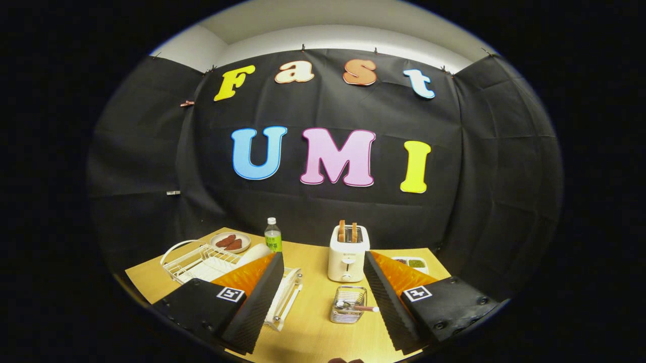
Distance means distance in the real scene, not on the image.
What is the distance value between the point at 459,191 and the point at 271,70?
4.644 ft

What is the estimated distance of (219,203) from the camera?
85.7 centimetres

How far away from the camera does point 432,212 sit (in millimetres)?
784

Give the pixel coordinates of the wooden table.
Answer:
[313, 333]

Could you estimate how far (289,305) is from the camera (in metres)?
0.339

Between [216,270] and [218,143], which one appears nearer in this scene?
[216,270]

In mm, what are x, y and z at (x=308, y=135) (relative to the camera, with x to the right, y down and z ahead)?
(-94, -293, 765)

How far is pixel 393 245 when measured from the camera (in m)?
0.816

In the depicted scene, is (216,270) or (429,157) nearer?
(216,270)

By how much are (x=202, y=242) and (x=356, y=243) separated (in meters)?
0.728

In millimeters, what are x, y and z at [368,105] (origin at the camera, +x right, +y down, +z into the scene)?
(205, -484, 727)

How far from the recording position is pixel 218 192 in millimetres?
842

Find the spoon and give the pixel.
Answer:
[355, 307]

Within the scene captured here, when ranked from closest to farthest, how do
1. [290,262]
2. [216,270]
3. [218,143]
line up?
1. [216,270]
2. [290,262]
3. [218,143]

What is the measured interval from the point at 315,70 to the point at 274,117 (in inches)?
16.09

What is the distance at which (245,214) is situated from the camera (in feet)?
2.771

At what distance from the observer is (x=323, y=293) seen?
1.364 feet

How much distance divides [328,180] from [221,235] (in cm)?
64.5

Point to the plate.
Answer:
(255, 251)

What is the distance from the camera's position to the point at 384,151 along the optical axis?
0.756m
